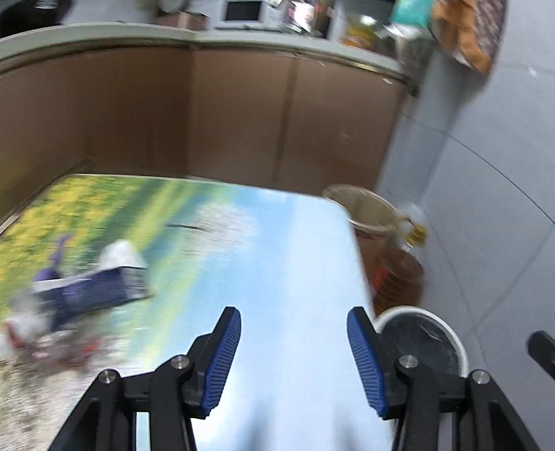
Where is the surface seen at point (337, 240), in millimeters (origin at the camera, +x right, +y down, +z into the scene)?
(82, 21, 347)

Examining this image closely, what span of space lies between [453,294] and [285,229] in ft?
1.736

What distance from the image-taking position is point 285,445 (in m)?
0.137

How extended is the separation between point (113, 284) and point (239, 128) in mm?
994

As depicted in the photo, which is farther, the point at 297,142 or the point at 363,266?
the point at 297,142

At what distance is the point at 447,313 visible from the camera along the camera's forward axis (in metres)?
0.555

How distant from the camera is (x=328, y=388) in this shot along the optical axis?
181 mm

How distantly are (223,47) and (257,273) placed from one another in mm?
1027

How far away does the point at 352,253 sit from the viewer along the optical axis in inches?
12.94

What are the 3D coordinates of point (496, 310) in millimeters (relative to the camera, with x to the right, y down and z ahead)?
(458, 170, 373)

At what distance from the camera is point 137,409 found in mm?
60

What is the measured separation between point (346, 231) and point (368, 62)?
0.823 meters

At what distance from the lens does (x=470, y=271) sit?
0.504 metres

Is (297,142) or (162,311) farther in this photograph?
(297,142)

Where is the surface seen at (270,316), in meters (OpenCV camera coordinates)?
(-0.007, 0.087, 0.236)

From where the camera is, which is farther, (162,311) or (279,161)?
(279,161)

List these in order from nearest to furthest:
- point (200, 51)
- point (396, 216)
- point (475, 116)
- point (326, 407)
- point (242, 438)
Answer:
point (242, 438) < point (326, 407) < point (475, 116) < point (396, 216) < point (200, 51)

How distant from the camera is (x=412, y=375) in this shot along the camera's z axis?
0.204ft

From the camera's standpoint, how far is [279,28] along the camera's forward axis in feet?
3.863

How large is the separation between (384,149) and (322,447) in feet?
3.553

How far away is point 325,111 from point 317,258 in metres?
0.842

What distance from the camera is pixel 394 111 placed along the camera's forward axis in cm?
90.2

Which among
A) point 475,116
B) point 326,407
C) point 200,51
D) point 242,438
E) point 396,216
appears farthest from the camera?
point 200,51
